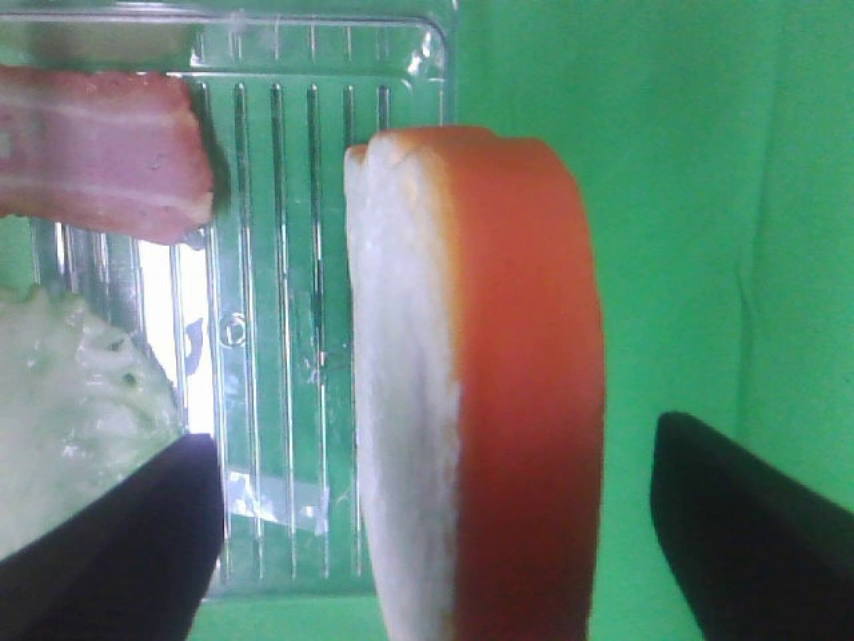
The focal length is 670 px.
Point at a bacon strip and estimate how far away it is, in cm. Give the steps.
Pixel: (102, 150)
Edge pixels: (101, 229), (109, 72)
Span in the image = sqrt((109 - 101)^2 + (229 - 72)^2) = 157 px
Actual span: about 4.6 cm
Distance from the camera = focal length * actual span / span in the image = 670 * 4.6 / 157 = 19.6 cm
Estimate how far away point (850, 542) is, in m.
0.08
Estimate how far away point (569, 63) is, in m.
0.21
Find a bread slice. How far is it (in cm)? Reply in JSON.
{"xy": [478, 353], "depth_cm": 7.7}
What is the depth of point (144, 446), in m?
0.21
